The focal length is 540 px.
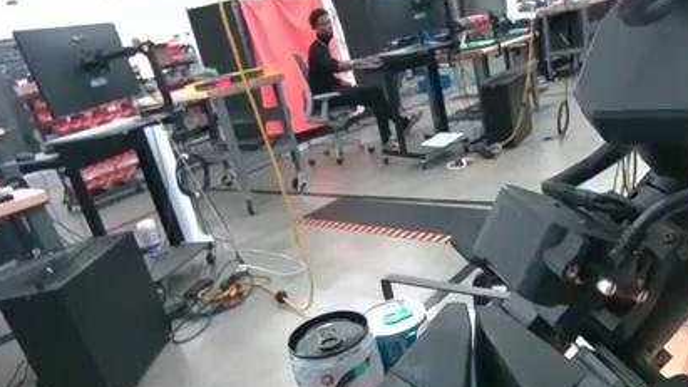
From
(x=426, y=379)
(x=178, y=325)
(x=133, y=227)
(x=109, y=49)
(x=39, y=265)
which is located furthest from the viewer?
(x=133, y=227)

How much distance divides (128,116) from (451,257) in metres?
2.01

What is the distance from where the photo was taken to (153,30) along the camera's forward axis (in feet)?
17.29

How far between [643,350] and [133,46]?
3.40 meters

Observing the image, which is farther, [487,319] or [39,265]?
[39,265]

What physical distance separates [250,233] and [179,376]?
62.35 inches

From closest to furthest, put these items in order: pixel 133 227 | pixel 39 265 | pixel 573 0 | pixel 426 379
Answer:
pixel 426 379 < pixel 39 265 < pixel 133 227 < pixel 573 0

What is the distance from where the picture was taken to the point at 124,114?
10.925 feet

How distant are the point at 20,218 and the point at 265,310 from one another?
1166 mm

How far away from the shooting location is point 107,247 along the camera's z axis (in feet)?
8.02

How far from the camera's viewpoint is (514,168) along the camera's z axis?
3859 millimetres

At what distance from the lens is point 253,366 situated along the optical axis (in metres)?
2.28

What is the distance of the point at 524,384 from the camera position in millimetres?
67

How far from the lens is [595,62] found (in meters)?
0.19

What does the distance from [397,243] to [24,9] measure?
3550 millimetres

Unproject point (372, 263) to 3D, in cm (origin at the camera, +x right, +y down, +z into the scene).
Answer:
(16.2, 38.4, 294.9)

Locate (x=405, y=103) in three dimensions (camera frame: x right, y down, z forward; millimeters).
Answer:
(583, -824, 5016)

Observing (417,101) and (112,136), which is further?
(417,101)

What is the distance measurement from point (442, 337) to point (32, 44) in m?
3.11

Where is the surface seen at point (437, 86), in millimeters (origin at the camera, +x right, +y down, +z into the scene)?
(794, -891, 4540)

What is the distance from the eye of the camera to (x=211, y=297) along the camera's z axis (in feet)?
9.79

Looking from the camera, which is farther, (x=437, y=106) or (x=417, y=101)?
(x=417, y=101)

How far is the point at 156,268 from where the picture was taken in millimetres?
3277
